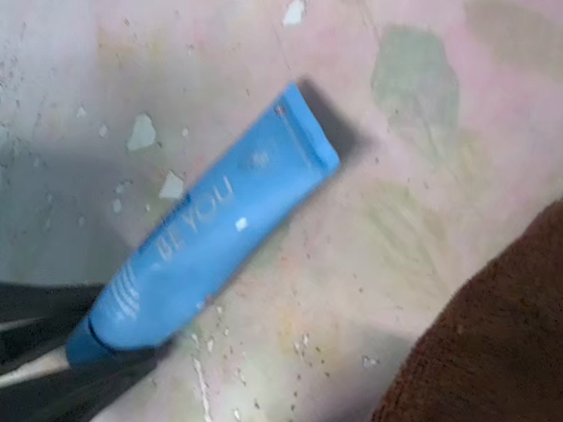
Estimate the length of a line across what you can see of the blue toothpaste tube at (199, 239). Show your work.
Actual size ~ 3.4 cm
Endpoints: (170, 211), (233, 272)
Size in pixels = sqrt((233 - 170)**2 + (272 - 211)**2) = 88 px
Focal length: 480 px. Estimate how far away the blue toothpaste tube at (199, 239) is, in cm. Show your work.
Distance = focal length * actual size / size in pixels = 480 * 3.4 / 88 = 18.5 cm
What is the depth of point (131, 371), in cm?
20.5
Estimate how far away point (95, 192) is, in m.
0.263
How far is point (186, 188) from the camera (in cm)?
22.9
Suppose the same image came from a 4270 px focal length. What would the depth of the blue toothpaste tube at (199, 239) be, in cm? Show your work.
Distance = focal length * actual size / size in pixels = 4270 * 3.4 / 88 = 165.0 cm
